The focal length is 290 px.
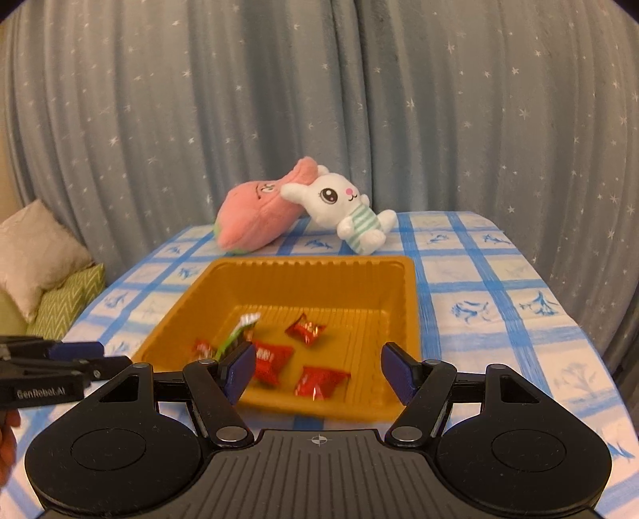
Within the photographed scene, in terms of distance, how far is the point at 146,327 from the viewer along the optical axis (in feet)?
1.323

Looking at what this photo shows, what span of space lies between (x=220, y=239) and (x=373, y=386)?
1.167 ft

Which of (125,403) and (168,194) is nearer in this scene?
(125,403)

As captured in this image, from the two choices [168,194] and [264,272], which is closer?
[264,272]

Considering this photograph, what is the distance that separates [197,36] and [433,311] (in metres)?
0.851

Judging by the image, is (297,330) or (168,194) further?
(168,194)

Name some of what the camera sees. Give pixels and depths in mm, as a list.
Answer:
- white-green snack [239, 333]: 331 mm
- red candies [305, 329]: 334 mm

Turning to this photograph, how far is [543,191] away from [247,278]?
742 millimetres

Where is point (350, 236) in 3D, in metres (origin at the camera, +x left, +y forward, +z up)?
(-0.051, 0.475, 0.064)

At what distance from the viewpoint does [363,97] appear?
0.590 m

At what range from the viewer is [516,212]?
661mm

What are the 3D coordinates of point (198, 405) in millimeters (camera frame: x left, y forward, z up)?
(30, 67, -33)

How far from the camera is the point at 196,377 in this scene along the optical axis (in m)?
0.081

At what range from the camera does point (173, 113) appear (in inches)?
26.38

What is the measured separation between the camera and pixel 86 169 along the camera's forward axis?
814 millimetres

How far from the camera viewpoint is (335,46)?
0.523 metres

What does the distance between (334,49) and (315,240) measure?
44.2cm

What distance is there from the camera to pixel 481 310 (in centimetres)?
34.4
